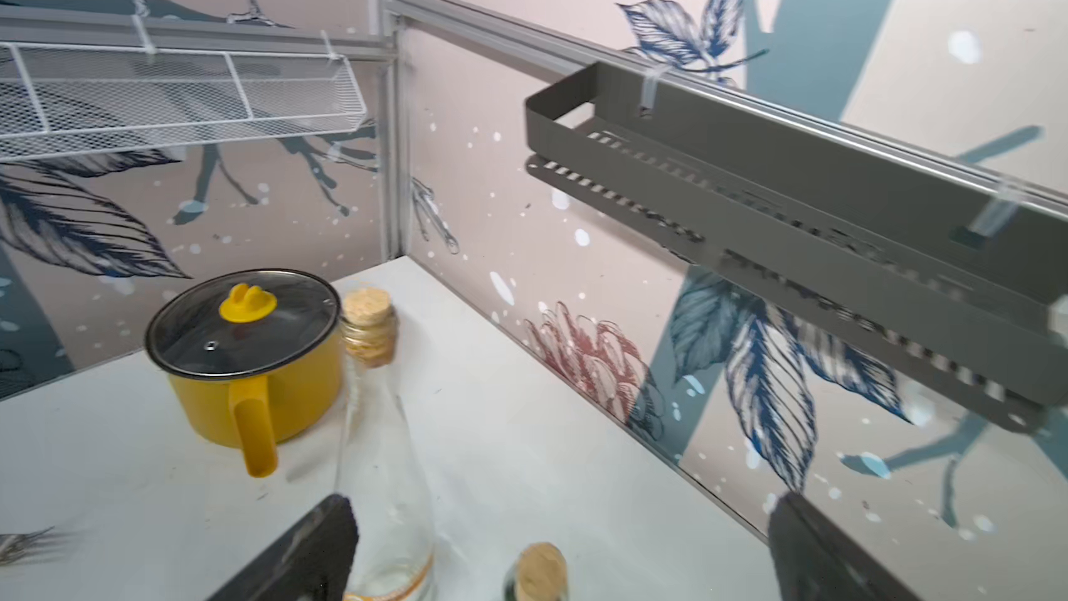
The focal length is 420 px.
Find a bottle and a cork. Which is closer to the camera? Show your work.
Bottle: at (380, 478), depth ≈ 25.6 cm
Cork: at (543, 564), depth ≈ 18.2 cm
Comparison: 18.2 < 25.6
Closer: cork
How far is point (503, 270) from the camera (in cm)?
70.6
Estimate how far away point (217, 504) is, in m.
0.426
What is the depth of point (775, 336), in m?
0.467
